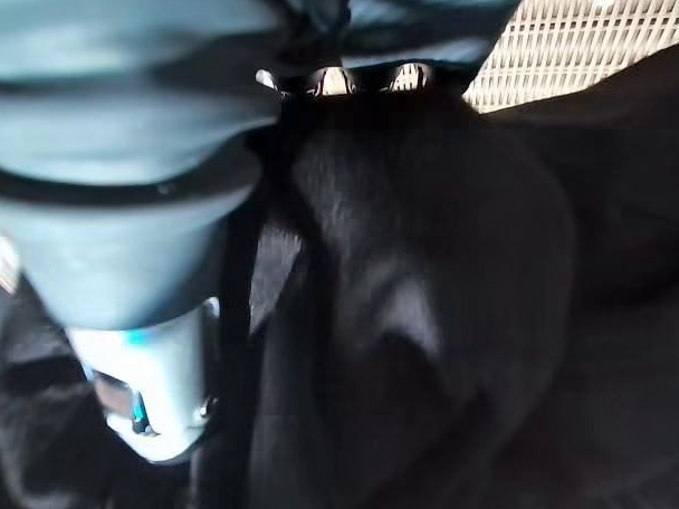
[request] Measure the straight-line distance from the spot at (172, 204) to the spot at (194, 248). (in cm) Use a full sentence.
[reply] From the spot at (172, 204) to the spot at (194, 248) it is 1.2 cm.
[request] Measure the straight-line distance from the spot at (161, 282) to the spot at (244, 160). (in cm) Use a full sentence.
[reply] From the spot at (161, 282) to the spot at (244, 160) it is 2.9 cm.
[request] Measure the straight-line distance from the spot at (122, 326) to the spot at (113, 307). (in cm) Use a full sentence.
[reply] From the spot at (122, 326) to the spot at (113, 307) it is 0.5 cm.
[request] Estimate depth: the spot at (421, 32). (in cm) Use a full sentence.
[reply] The distance between the lens and the spot at (421, 32) is 7.4 cm.
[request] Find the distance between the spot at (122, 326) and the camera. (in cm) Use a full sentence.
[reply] As far as I can tell, the spot at (122, 326) is 6.9 cm from the camera.
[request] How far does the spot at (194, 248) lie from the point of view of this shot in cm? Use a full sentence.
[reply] The distance between the lens and the spot at (194, 248) is 6.6 cm.
